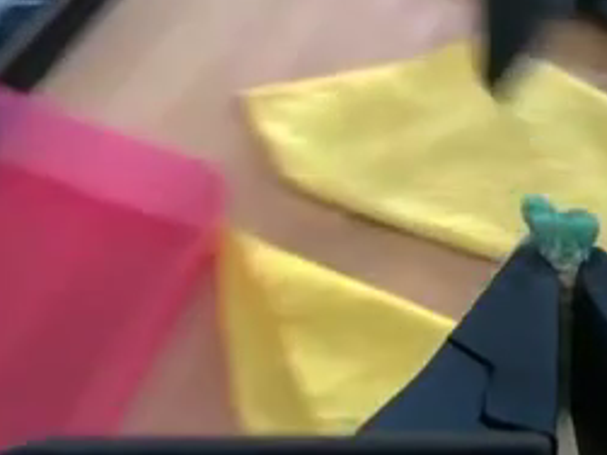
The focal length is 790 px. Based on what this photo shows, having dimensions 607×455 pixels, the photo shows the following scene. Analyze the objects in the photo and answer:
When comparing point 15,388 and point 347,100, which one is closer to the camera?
point 15,388

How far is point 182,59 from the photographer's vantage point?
635 millimetres

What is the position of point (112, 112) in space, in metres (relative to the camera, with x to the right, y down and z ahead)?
(-0.133, -0.084, 0.608)

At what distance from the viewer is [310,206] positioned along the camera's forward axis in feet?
1.874

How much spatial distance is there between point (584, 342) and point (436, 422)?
31 mm

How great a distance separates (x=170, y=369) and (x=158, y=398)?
1.8 cm

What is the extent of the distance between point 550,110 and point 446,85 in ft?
0.284

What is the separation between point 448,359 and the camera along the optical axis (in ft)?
0.236

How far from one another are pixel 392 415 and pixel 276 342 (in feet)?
1.484

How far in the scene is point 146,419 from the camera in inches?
19.74

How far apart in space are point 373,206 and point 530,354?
0.493 meters

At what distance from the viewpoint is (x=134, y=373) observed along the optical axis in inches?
19.68

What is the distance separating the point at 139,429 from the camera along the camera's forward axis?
0.498 metres

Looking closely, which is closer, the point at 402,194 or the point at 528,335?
the point at 528,335

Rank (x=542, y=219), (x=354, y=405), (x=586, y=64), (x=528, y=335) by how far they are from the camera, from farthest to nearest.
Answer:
(x=586, y=64) > (x=354, y=405) > (x=542, y=219) > (x=528, y=335)

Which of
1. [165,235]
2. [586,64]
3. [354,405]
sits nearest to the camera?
[354,405]

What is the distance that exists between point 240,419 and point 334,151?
0.655ft

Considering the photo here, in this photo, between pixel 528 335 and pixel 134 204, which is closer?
pixel 528 335

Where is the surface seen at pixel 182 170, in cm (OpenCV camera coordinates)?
(-7.2, -3.7, 52.3)

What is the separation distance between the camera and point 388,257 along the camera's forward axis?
552 mm

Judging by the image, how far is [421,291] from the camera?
21.23 inches

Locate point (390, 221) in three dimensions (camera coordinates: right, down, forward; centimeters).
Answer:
(6.3, -0.4, 56.1)

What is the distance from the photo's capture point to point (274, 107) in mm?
606
